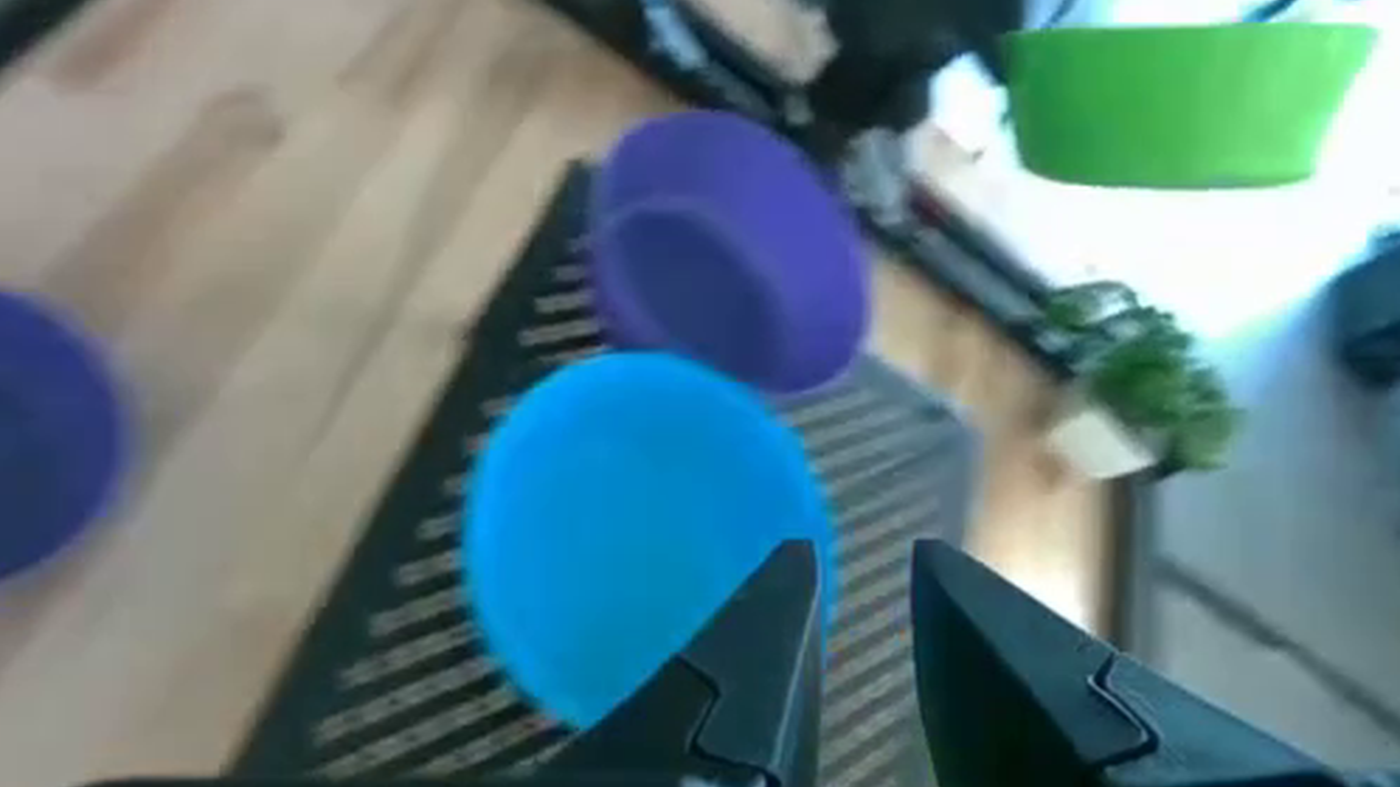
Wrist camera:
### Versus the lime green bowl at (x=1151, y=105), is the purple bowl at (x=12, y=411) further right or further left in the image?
left

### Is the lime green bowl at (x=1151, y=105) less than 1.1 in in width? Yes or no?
no

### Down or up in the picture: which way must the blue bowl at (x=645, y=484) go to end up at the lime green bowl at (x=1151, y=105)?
up

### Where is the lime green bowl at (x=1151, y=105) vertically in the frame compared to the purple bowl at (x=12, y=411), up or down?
up

